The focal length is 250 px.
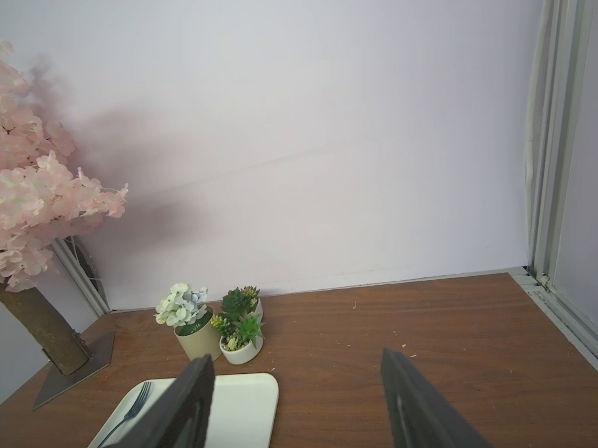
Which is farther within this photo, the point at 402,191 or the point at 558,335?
the point at 402,191

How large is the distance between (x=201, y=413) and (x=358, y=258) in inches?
20.13

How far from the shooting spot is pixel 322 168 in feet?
1.67

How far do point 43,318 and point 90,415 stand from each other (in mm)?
227

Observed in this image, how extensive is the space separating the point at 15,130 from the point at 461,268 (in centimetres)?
94.2

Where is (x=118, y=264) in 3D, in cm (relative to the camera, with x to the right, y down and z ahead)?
(-53.2, 11.1, 71.7)

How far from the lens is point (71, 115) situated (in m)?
0.55

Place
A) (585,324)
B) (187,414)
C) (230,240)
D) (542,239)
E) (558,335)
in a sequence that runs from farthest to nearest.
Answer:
1. (230,240)
2. (542,239)
3. (585,324)
4. (558,335)
5. (187,414)

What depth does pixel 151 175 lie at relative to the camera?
580 mm

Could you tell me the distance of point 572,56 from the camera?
0.36 m

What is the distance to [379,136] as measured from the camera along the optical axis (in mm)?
469

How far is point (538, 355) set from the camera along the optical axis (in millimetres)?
348

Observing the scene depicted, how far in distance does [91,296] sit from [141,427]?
0.98 meters

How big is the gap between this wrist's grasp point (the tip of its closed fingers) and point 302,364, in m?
0.38

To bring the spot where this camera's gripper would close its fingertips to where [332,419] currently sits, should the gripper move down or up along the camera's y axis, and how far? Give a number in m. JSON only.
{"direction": "down", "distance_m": 0.199}

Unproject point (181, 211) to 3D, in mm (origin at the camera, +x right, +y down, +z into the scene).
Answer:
(-288, -30, 605)

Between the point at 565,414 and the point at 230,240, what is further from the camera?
the point at 230,240

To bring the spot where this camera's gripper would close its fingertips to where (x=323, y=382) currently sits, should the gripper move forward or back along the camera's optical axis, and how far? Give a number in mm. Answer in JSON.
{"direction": "forward", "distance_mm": 299}

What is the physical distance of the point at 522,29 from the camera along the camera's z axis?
38.4 cm

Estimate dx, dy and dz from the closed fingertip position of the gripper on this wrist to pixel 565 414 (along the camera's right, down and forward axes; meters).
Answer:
(0.298, 0.147, 0.193)

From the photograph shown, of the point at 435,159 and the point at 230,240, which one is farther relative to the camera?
the point at 230,240

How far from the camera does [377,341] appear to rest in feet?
1.43

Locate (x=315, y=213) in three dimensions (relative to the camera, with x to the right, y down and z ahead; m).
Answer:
(0.035, -0.022, 0.548)

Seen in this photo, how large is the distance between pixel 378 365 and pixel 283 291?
29.7 centimetres

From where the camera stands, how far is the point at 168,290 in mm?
719

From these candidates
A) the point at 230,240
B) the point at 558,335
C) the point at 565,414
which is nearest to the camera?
the point at 565,414

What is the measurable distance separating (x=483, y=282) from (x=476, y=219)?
0.11 meters
